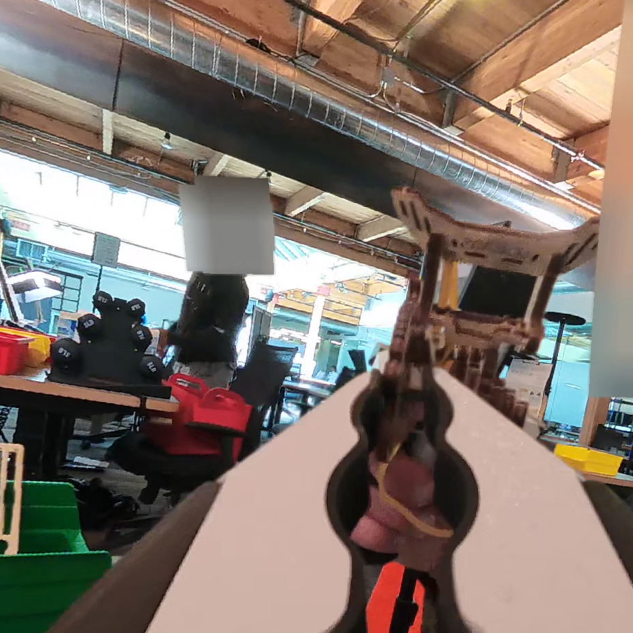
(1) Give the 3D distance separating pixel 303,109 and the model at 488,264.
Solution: 4.20 meters
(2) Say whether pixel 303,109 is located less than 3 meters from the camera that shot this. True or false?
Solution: False
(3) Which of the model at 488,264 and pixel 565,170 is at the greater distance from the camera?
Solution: Pixel 565,170
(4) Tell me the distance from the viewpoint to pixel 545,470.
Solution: 0.09 meters
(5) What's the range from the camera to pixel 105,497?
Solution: 2.81 meters
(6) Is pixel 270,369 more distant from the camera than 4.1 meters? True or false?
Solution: False
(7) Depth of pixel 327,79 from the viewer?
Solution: 4.16 meters
